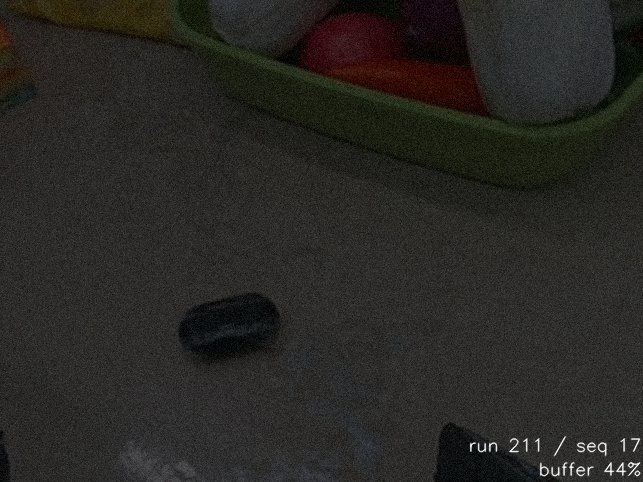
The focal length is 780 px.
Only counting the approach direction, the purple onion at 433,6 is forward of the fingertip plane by 409mm.
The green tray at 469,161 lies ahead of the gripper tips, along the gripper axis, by 353mm.
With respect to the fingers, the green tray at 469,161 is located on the right.
